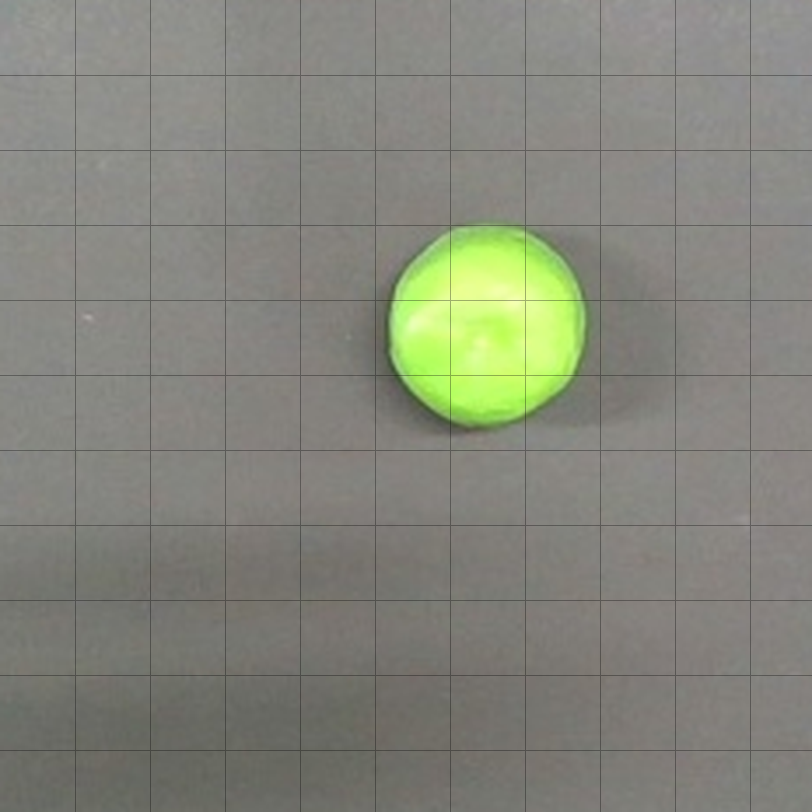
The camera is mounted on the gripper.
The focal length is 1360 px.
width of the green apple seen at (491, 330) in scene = 76 mm
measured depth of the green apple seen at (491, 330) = 510 mm
